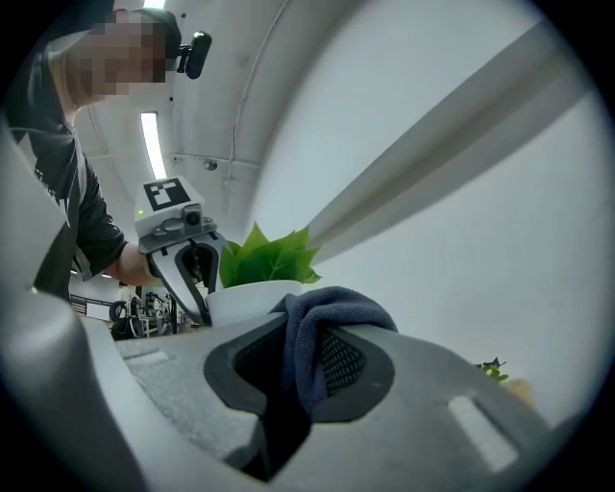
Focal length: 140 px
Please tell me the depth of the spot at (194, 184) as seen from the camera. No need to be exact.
2153mm.
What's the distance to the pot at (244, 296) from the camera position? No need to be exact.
96mm.
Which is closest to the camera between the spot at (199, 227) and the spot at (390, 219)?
The spot at (199, 227).
